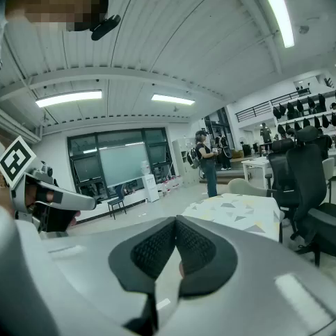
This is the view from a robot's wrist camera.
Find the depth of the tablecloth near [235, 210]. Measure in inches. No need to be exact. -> 22 in
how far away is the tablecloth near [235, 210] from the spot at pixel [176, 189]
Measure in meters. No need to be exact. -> 3.33 m
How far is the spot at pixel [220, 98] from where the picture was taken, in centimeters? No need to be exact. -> 281 cm
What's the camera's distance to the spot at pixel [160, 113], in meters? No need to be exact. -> 3.66 m
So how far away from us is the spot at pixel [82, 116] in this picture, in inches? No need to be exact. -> 94 in
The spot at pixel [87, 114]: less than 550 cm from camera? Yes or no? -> yes
